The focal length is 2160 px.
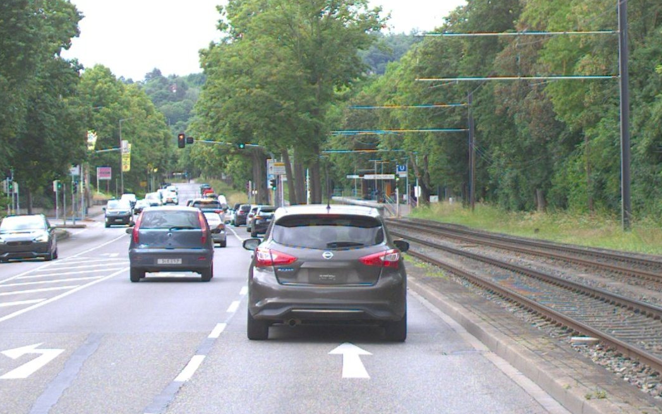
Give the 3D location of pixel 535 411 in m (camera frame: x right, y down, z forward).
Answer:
(1.52, 1.51, 16.03)

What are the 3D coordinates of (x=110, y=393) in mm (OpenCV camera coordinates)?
(-1757, 1480, 17291)

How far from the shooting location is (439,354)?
71.9 ft

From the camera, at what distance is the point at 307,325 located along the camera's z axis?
23.0m

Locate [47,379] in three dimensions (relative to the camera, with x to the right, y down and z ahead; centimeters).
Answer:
(-246, 149, 1884)

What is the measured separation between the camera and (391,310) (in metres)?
22.9

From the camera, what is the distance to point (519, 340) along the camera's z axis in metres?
22.4

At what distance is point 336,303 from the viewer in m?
22.7

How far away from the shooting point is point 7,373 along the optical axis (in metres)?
19.5

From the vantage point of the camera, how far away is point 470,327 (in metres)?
26.9

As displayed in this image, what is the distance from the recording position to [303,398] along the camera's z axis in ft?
55.4

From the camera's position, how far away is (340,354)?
21507 mm
